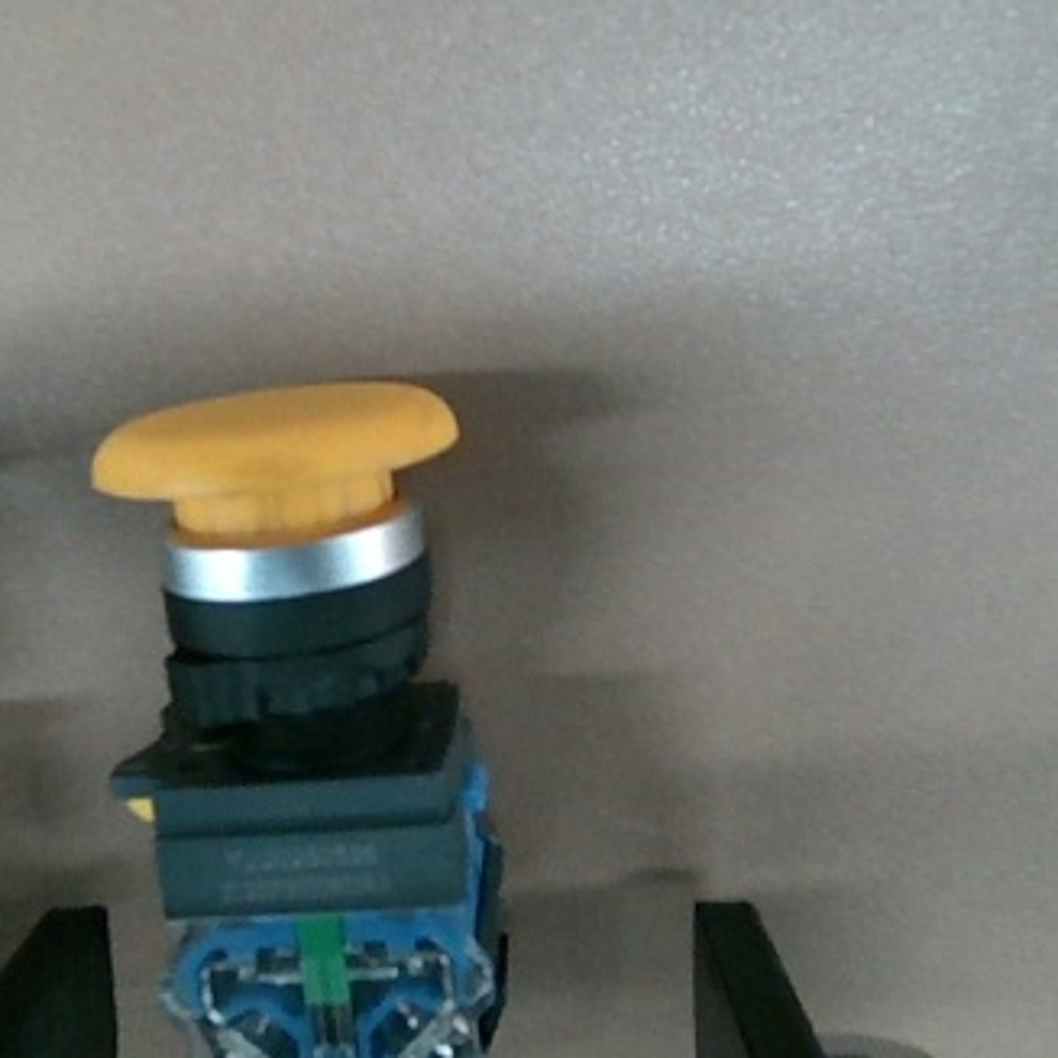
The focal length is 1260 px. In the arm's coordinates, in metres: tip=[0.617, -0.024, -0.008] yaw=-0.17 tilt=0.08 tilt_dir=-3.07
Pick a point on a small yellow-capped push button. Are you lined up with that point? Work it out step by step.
Small yellow-capped push button: pixel (263, 470)
Where the gripper would land: (400, 949)
Error right in the picture ≈ -0.009 m
Error up in the picture ≈ 0.066 m
Picture right, in the arm's axes = (cos(yaw), sin(yaw)) = (cos(-0.17), sin(-0.17)) = (0.986, -0.169)
Picture up, in the arm's axes = (-sin(yaw), cos(yaw)) = (0.169, 0.986)
Move = error right · picture right + error up · picture up = -0.009 · (0.986, -0.169) + 0.066 · (0.169, 0.986) = (0.002, 0.067) m
New position = tip + move = (0.617, -0.024) + (0.002, 0.067) = (0.619, 0.043) m
Distance to move = √(0.002² + 0.067²) = 0.067 m
Lined up (within 0.02 m)? 0.067 ≥ 0.02, so no
